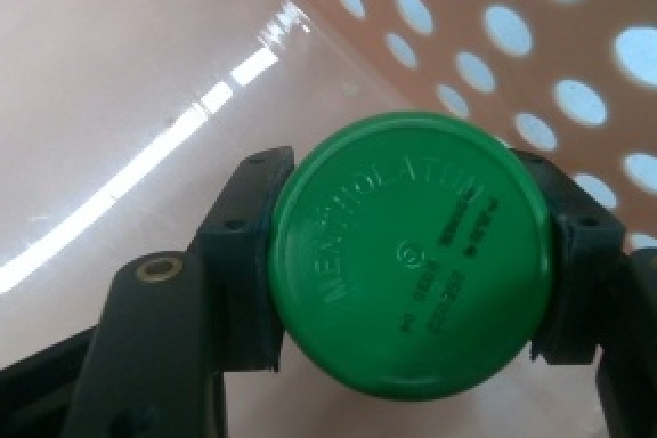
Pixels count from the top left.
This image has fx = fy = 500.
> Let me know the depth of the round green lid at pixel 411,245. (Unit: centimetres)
about 7.5 centimetres
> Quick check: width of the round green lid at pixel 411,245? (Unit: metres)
about 0.043 metres
